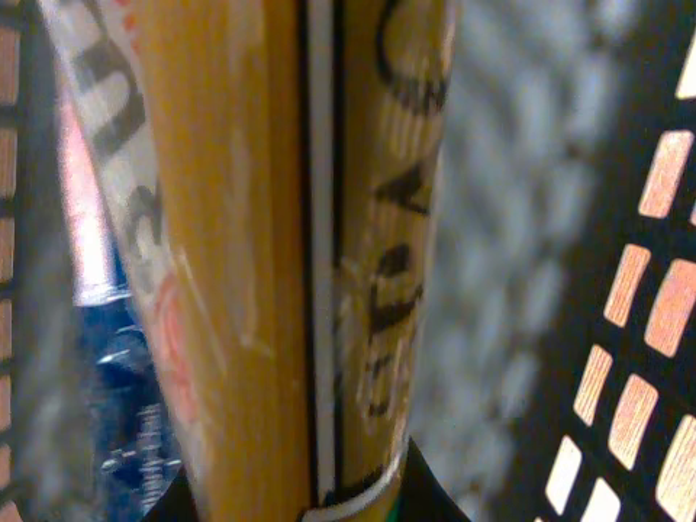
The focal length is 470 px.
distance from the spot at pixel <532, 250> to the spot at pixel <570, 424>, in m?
0.067m.
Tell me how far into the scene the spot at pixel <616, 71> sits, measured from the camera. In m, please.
0.170m.
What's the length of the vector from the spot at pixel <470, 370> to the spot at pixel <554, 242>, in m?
0.061m.
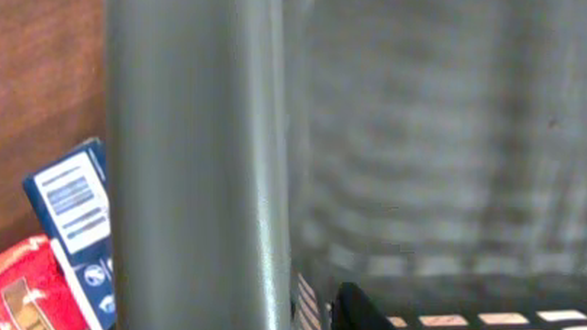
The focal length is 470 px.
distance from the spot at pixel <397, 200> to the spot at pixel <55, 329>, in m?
0.229m.
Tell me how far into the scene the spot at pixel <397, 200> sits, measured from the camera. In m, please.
0.309m.
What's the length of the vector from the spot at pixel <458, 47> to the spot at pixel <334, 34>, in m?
0.084m.
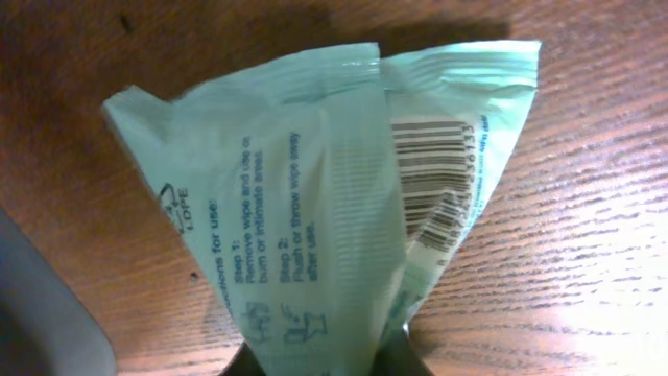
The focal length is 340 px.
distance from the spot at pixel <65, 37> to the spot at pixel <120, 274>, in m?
0.085m.
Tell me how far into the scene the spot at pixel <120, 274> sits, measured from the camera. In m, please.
0.131m.
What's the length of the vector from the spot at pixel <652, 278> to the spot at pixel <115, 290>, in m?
0.176m.
